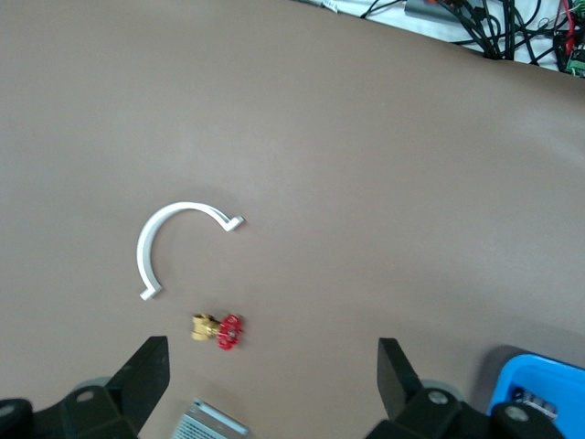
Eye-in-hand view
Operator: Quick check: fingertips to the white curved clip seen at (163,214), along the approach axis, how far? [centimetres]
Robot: 39.1 centimetres.
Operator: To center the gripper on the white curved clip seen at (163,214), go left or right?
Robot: Left.
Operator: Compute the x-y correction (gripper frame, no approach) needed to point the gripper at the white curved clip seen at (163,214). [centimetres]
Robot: Left: 19.6 centimetres; up: 4.2 centimetres.
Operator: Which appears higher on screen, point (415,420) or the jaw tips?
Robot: The jaw tips.
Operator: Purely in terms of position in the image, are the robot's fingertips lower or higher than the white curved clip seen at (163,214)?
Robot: Lower.
